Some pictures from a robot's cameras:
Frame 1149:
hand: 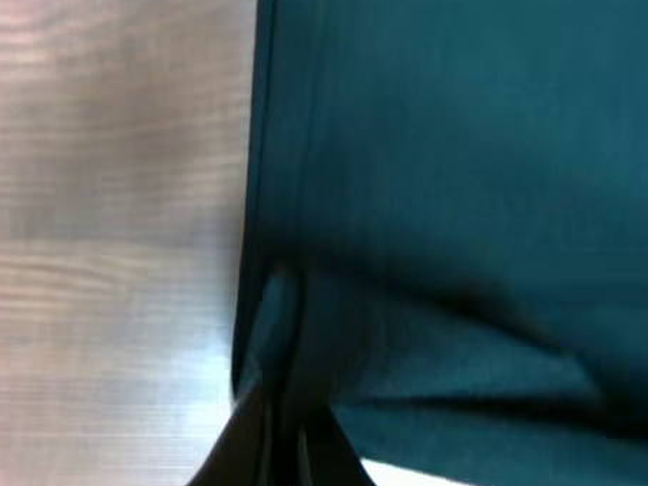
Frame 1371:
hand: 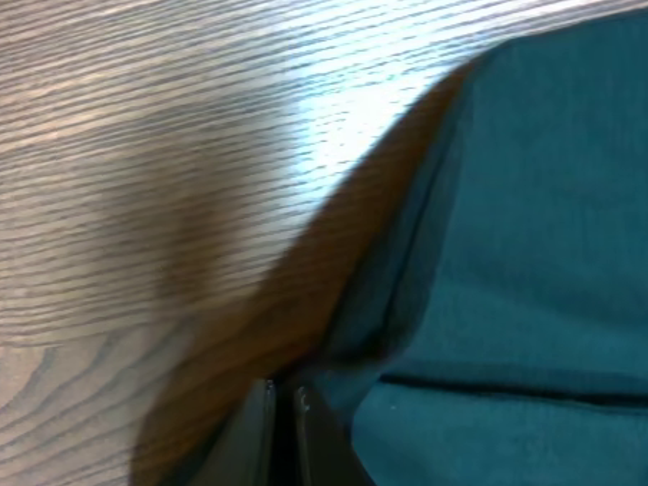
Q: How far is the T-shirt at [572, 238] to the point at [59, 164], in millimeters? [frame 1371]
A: 224
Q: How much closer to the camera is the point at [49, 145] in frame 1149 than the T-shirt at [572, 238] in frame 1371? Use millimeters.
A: 37
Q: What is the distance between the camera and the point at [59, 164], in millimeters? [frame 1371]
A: 192
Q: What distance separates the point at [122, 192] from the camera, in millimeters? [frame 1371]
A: 197
